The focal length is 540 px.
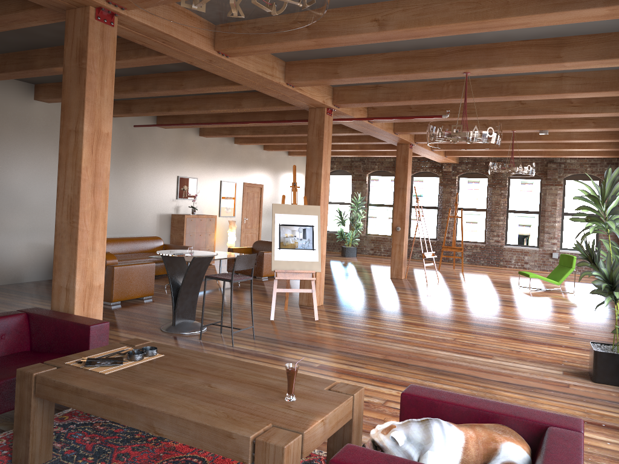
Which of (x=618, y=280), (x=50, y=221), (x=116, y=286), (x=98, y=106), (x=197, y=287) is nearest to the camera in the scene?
(x=98, y=106)

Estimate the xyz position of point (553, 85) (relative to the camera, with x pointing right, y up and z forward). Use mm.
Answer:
(3084, 1541, 6771)

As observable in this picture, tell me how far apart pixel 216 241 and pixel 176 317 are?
7665 mm

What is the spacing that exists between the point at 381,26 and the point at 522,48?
179 centimetres

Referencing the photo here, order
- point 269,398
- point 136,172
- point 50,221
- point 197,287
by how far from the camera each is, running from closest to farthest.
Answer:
1. point 269,398
2. point 197,287
3. point 50,221
4. point 136,172

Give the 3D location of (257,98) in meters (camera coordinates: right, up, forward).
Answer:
(-0.86, 1.80, 8.81)

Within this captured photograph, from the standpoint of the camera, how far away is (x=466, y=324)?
7.53 metres

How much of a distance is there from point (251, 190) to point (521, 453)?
13306 mm

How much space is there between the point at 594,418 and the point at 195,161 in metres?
10.5

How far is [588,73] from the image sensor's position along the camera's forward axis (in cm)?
659

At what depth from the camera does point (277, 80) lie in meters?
6.73

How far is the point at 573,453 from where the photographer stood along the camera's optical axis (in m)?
2.19

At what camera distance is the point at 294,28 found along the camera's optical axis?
2.32 meters

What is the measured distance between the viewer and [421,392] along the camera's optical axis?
2.83 m

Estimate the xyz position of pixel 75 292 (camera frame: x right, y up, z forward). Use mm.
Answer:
(-1895, -687, 4331)

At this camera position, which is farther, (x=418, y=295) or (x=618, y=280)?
(x=418, y=295)

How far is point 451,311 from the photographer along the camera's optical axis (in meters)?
8.49

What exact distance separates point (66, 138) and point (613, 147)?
11.2 m

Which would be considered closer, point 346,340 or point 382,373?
point 382,373

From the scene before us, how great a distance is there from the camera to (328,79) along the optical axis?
21.6 feet

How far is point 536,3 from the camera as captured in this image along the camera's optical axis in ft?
13.6

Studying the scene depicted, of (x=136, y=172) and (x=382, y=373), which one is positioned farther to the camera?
(x=136, y=172)

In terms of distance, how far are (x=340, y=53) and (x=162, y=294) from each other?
15.9 feet
